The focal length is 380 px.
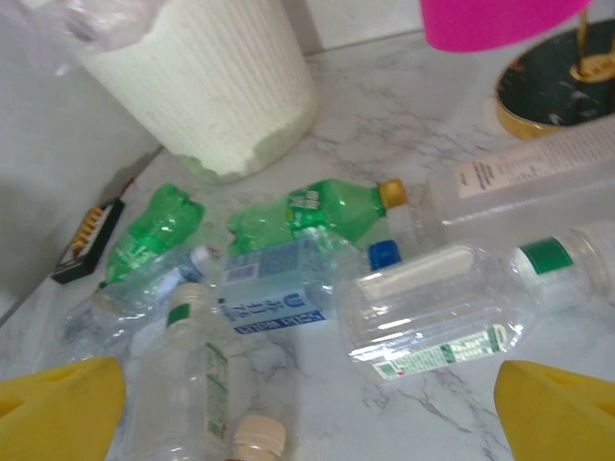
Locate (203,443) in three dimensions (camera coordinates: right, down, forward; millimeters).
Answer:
(-63, 127, 228)

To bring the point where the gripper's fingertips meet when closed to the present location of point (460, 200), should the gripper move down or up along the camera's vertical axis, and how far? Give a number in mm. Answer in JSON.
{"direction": "up", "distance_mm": 58}

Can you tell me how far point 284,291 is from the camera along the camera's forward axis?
0.880 ft

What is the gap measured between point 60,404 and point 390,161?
357 millimetres

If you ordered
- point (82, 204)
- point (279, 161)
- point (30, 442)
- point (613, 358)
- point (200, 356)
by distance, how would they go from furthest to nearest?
point (82, 204), point (279, 161), point (200, 356), point (613, 358), point (30, 442)

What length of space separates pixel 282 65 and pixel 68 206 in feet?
1.546

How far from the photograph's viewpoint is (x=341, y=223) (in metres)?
0.300

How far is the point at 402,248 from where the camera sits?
0.917ft

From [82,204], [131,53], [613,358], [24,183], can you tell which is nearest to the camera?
[613,358]

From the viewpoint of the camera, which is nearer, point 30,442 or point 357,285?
point 30,442

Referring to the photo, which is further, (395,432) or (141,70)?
(141,70)

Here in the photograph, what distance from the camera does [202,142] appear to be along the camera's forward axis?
45.0cm

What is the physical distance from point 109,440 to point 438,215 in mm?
218

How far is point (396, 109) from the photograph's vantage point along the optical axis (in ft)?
1.448

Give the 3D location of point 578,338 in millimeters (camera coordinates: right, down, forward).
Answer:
(156, 60, 215)

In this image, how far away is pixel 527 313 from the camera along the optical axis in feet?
0.681

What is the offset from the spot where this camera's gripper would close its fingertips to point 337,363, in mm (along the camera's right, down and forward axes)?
(21, 58, 180)

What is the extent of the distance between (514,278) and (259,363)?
0.197 metres

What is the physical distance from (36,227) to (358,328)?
632mm

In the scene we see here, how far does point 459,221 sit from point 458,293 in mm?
58

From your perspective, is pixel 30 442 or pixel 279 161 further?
pixel 279 161

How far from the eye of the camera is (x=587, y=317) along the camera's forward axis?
220mm

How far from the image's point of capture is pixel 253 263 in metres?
0.294

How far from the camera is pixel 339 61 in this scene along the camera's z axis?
1.942 ft

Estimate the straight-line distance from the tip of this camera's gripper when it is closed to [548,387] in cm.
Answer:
5.1

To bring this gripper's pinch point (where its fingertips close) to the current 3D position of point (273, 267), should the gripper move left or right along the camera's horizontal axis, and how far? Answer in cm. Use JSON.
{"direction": "left", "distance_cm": 2.6}

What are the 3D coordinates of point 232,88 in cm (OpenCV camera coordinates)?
(-8.1, -15.7, 40.9)
